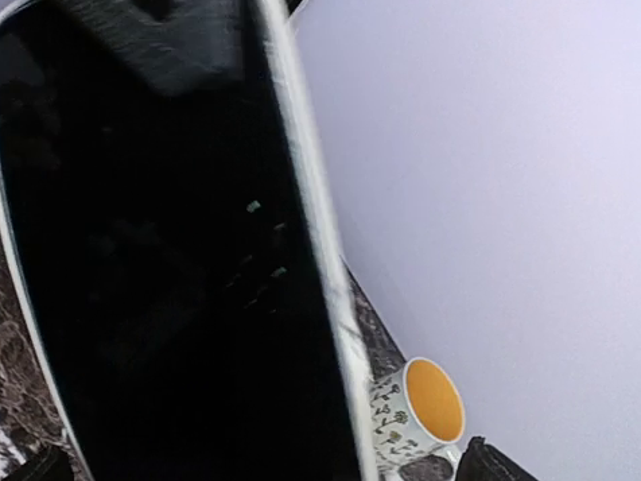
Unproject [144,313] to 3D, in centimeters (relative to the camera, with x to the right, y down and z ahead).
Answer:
(-3.7, 1.5, 9.1)

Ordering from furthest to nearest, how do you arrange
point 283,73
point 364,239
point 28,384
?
point 364,239
point 28,384
point 283,73

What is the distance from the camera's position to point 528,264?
1.787 ft

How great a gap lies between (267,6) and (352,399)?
3.13 inches

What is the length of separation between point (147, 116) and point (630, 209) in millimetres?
555

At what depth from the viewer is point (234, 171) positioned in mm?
85

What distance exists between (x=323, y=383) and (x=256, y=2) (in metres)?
0.076

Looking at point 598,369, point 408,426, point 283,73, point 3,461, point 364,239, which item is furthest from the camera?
point 364,239

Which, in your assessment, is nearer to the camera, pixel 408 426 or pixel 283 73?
pixel 283 73

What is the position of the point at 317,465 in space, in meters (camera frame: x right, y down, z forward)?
(0.000, 0.049, 0.094)

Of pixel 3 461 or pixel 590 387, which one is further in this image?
pixel 590 387

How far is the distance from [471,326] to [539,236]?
150 mm

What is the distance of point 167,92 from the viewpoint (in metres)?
0.079

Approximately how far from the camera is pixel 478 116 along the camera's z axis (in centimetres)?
56.7

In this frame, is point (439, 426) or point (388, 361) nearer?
point (439, 426)

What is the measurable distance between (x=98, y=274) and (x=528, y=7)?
61.0 cm

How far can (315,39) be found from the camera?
699mm

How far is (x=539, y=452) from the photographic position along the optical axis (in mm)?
539

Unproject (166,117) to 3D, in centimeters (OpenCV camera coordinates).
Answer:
(-2.9, -2.4, 8.3)

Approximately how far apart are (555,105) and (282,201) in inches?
21.30

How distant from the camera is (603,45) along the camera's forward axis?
0.460 meters

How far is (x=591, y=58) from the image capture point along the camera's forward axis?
0.472 metres

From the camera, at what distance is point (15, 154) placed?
85 mm
